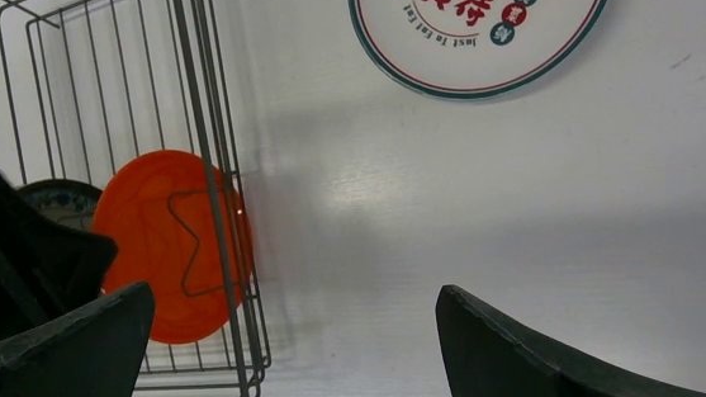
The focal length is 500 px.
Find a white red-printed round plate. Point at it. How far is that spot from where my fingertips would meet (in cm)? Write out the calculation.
Where the fingertips would meet: at (292, 295), depth ≈ 14.9 cm
White red-printed round plate: at (465, 13), depth ≈ 36.5 cm
Ahead = object depth - fingertip depth = 36.5 - 14.9 = 21.6 cm
Right of the fingertips ≈ 12.0 cm
Down from the fingertips ≈ -18.0 cm
Total distance = sqrt(ahead^2 + right^2 + down^2) = sqrt(21.6^2 + 12.0^2 + (-18.0)^2) = 30.6 cm
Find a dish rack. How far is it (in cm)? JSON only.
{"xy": [76, 50], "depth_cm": 49.7}
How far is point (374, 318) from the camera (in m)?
0.42
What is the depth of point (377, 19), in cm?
38.6
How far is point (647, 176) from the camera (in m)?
0.34
